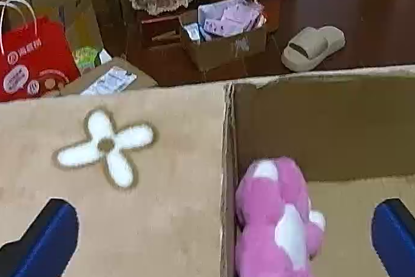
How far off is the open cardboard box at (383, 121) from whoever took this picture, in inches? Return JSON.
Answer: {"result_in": 9.7}
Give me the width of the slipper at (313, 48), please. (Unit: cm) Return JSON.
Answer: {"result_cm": 11.2}
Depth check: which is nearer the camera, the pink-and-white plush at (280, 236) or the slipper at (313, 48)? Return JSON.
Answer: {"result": "pink-and-white plush"}
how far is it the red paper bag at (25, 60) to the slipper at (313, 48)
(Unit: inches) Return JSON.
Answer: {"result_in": 30.5}
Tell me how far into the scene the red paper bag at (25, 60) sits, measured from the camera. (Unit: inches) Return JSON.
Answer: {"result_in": 30.8}
